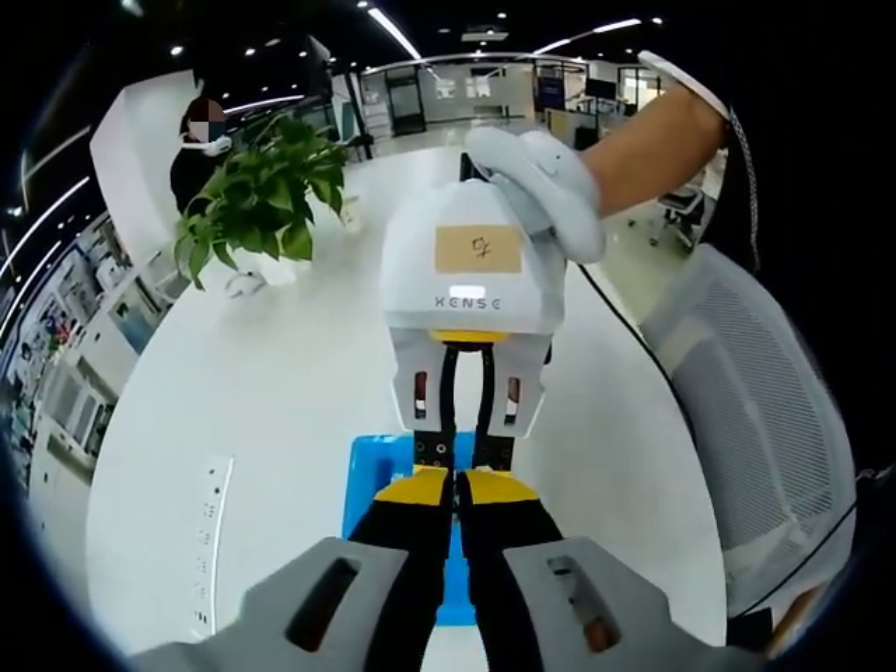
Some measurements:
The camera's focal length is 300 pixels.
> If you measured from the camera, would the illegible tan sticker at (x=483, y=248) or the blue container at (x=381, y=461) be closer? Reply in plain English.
The nearer to the camera, of the illegible tan sticker at (x=483, y=248) and the blue container at (x=381, y=461), is the illegible tan sticker.
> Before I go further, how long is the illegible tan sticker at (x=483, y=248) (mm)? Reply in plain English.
Tip to tip, the illegible tan sticker at (x=483, y=248) measures about 25 millimetres.
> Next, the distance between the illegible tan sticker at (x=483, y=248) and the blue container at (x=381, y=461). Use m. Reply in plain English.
The illegible tan sticker at (x=483, y=248) and the blue container at (x=381, y=461) are 0.257 metres apart.
